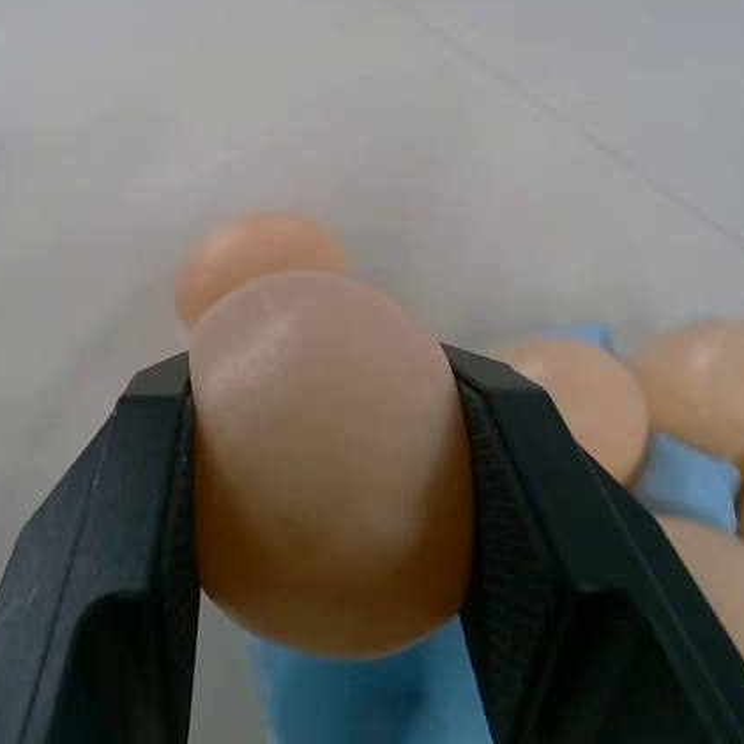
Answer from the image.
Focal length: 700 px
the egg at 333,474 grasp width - 0.03 m
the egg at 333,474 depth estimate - 0.07 m
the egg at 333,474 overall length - 0.04 m
